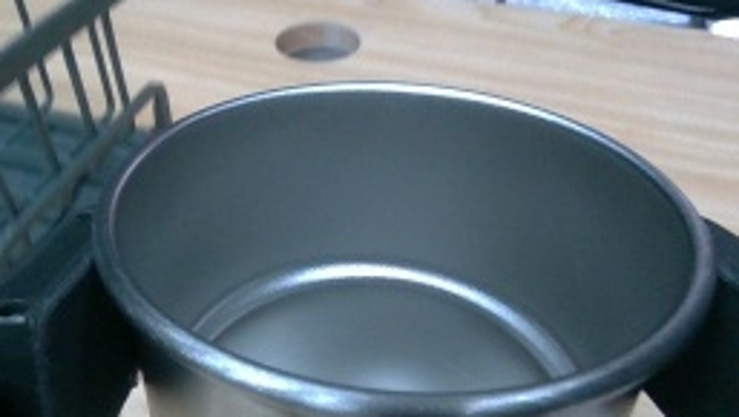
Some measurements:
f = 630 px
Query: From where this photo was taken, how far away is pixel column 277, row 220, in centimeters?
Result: 13.5 centimetres.
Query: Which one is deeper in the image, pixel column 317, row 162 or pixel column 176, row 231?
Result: Pixel column 317, row 162.
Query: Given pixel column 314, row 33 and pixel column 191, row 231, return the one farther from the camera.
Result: Pixel column 314, row 33.
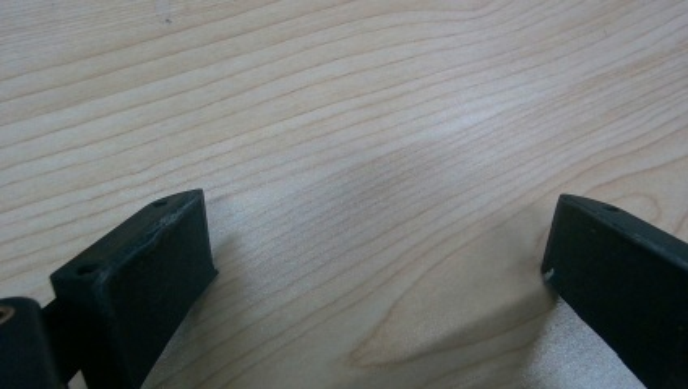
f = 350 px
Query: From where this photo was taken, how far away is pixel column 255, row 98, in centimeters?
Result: 12.3 centimetres.
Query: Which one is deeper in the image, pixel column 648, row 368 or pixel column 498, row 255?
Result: Pixel column 498, row 255.
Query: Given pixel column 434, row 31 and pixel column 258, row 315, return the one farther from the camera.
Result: Pixel column 434, row 31.
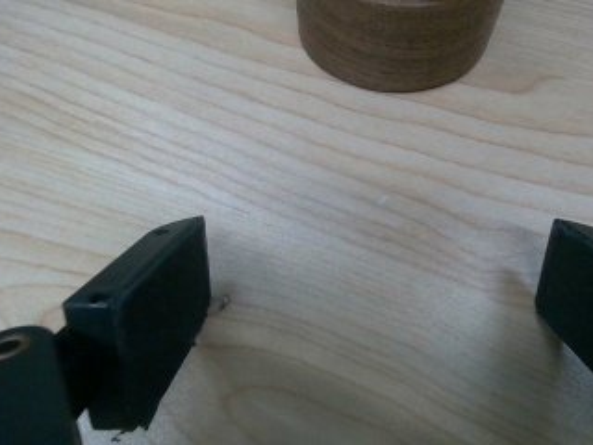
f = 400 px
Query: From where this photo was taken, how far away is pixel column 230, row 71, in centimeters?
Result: 14.2 centimetres.
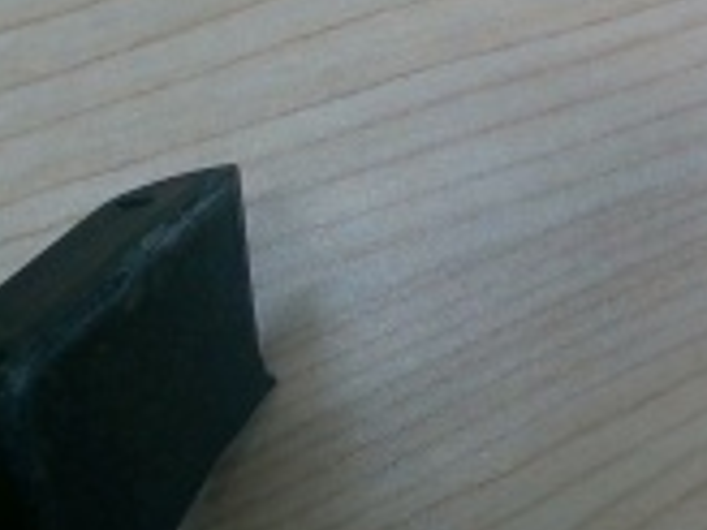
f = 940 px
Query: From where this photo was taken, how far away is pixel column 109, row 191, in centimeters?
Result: 11.9 centimetres.
